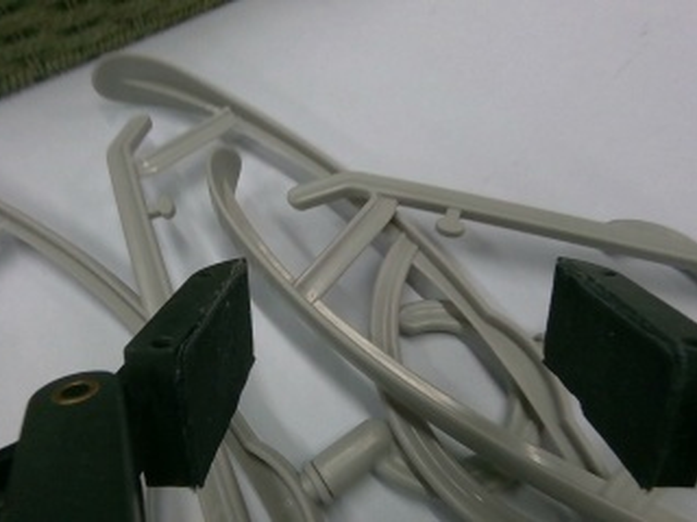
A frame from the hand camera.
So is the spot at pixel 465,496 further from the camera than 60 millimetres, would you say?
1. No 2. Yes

2

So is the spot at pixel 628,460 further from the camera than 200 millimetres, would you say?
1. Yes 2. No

2

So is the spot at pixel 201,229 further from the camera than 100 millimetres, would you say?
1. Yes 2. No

1

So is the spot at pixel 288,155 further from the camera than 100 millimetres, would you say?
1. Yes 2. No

1

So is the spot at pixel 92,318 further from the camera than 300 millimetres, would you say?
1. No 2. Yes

1

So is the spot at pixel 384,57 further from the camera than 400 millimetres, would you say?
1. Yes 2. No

2

